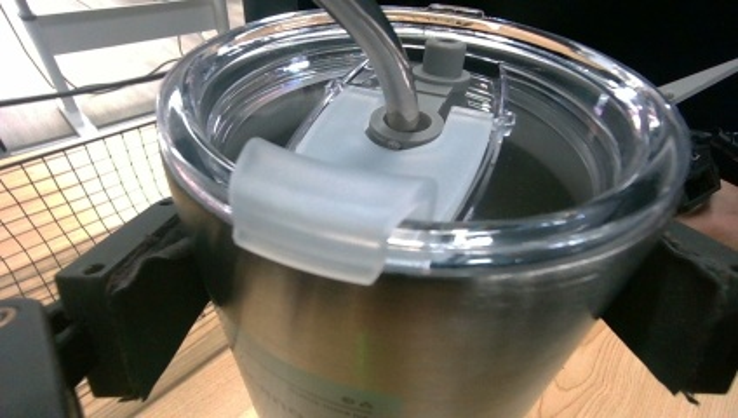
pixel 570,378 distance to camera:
25.5 centimetres.
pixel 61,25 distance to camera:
141.4 centimetres.
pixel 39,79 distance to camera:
165.3 centimetres.
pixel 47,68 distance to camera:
145.7 centimetres.
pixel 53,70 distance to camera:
146.7 centimetres.
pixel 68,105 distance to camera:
155.0 centimetres.
